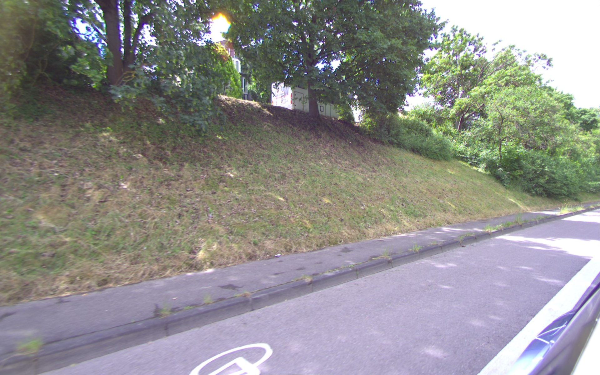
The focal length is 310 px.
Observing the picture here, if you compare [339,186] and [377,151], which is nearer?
[339,186]

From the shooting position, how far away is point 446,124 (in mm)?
26869

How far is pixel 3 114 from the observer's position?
717cm

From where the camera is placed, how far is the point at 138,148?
8.11m

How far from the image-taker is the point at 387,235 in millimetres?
8166

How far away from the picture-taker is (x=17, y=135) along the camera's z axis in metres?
6.73

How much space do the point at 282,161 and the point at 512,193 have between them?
14.9 m

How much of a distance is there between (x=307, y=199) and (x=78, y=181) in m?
5.13

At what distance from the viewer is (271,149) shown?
11.2m

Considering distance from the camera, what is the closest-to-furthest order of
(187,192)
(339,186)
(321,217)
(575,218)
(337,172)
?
(187,192), (321,217), (339,186), (337,172), (575,218)

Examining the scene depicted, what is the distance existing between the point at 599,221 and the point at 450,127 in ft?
57.1

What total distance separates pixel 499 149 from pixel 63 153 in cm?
2478

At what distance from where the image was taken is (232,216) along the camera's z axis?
21.1ft

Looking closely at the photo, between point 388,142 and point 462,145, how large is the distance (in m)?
9.05

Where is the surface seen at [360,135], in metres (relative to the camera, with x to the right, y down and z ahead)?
(3.86, -2.82, 18.69)

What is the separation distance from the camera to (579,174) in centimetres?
2603

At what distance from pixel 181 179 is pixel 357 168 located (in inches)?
290

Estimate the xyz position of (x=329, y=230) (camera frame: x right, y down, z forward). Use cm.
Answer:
(79, 105, 728)

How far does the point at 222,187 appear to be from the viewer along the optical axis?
753cm

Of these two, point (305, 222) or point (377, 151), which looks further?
point (377, 151)

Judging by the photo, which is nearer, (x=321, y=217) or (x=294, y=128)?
(x=321, y=217)

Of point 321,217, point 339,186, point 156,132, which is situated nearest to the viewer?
point 321,217

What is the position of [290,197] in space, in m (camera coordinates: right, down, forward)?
(-0.15, 0.35, 8.19)
